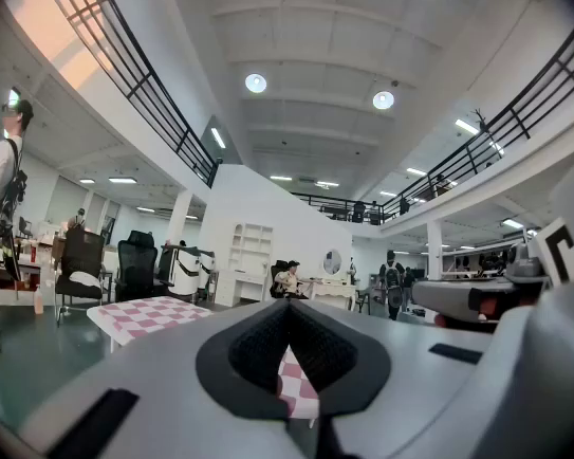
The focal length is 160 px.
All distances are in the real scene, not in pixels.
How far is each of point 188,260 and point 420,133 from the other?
660.7cm

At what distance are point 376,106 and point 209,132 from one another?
5853 millimetres

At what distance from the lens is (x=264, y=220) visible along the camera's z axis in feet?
12.686

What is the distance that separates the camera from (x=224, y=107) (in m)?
3.808

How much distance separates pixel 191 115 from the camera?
297.9cm

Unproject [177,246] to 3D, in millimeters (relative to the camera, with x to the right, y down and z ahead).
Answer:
(-1943, 329, 2508)

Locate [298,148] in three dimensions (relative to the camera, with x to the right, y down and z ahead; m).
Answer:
(0.501, -3.445, 6.310)

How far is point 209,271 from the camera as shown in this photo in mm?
3208

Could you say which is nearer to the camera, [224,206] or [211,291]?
[211,291]

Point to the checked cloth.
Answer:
(146, 315)

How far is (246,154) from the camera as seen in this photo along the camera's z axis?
6289 mm

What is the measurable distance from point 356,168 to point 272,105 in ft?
15.142

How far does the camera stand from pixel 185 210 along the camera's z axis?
323.7 centimetres

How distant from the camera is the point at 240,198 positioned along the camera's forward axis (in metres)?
4.014

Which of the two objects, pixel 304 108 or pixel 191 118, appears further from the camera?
pixel 304 108

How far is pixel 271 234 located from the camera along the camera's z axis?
147.32 inches

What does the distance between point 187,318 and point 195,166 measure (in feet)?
13.221

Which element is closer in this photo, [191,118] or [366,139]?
[191,118]
